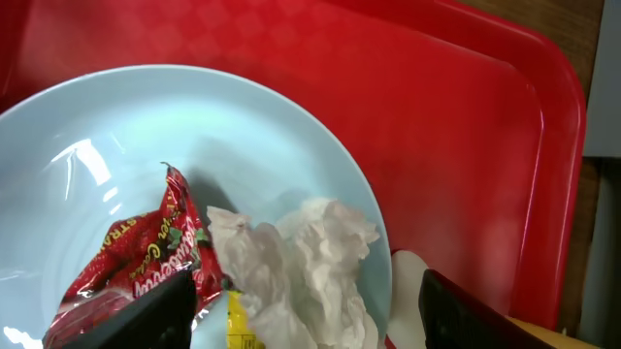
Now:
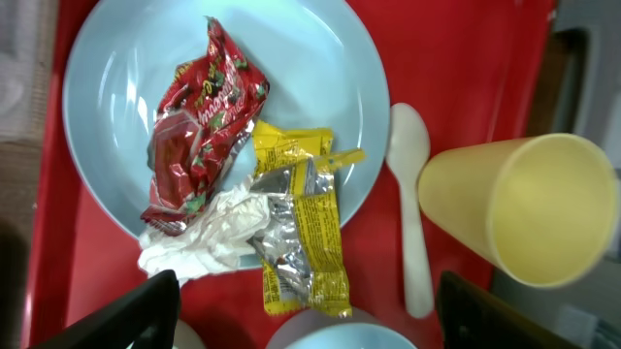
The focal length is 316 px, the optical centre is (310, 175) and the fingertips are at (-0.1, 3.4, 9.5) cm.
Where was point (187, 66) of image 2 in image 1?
[127, 227]
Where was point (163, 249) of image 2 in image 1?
out of view
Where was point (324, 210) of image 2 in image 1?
out of view
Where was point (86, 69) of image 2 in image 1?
out of view
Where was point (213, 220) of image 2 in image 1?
out of view
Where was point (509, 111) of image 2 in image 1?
[540, 257]
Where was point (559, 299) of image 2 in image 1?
out of view
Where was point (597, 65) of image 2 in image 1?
out of view
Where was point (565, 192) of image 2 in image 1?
out of view
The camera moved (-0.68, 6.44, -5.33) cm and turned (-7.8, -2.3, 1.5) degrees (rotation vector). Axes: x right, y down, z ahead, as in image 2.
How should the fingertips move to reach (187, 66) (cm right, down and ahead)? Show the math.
Same point in image 1: (127, 227)
Lens distortion: small
Corrected for the turn = (127, 227) rotated by (7.8, 2.3, -1.5) degrees = (147, 187)
Parallax in y = 187 - 66 = 121 px
Pixels from centre = 187 - 175 = 12 px
Depth = (focal length × move down - pixels from centre × move ahead) / parallax = (316 × 6.44 - 12 × (-5.33)) / 121 = (2035.04 - (-63.96)) / 121 = 2099 / 121 = 17.3 cm
Right of the camera = (x - centre x) × depth / focal length = (187 - 310) × 17.3 / 316 = -6.7 cm
Down from the camera = (y - centre y) × depth / focal length = (66 - 175) × 17.3 / 316 = -6.0 cm
Offset = (right, down, depth) - fingertips = (-6.7, -6.0, 17.3) - (-0.1, 3.4, 9.5) = (-6.6, -9.4, 7.8) cm
Would closing now pinch that exact spot? no
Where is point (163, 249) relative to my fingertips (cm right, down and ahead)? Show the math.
Same point in image 1: out of view, so can't triangulate
Depth ≈ 16.8 cm
Right of the camera = (x - centre x) × depth / focal length = (163 - 310) × 16.8 / 316 = -7.8 cm
Down from the camera = (y - centre y) × depth / focal length = (249 - 175) × 16.8 / 316 = 3.9 cm
Offset = (right, down, depth) - fingertips = (-7.8, 3.9, 16.8) - (-0.1, 3.4, 9.5) = (-7.7, 0.5, 7.3) cm
Would closing now pinch that exact spot? no
